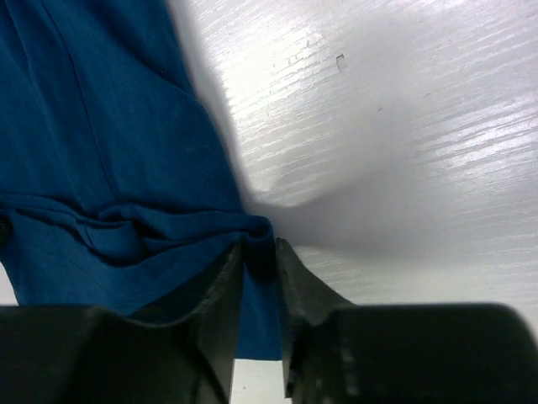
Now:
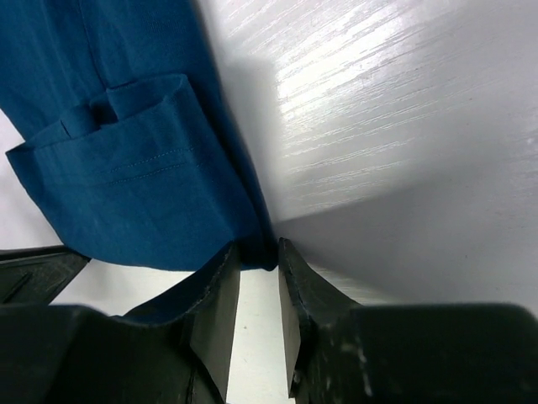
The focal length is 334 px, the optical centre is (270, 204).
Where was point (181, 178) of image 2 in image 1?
hidden
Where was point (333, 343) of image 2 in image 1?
on the gripper
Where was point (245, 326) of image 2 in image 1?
[248, 391]
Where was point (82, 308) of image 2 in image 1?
on the gripper
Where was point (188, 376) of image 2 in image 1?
on the gripper
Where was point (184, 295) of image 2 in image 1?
on the gripper
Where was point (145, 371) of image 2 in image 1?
on the gripper
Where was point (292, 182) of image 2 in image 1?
hidden
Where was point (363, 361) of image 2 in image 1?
on the gripper
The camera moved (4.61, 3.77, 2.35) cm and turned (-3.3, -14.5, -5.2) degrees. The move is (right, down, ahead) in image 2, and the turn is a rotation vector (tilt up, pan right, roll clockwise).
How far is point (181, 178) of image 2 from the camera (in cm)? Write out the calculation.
In image 1: hidden, so can't triangulate
Depth: about 14.9 cm
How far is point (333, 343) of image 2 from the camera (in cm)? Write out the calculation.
In image 1: it moves with the camera, so can't triangulate
Depth: about 4.4 cm
